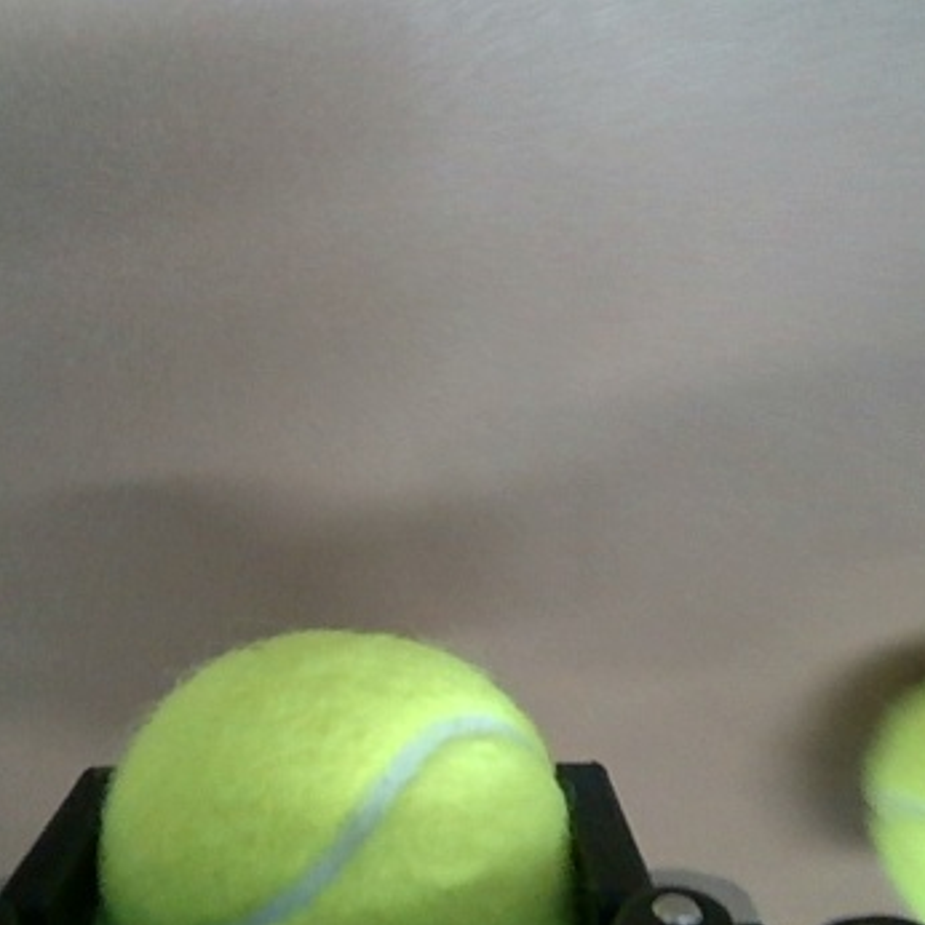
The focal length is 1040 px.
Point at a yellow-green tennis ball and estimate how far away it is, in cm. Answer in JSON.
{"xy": [338, 840], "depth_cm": 11.1}
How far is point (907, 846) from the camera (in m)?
0.223
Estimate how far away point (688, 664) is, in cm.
24.4
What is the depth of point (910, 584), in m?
0.240
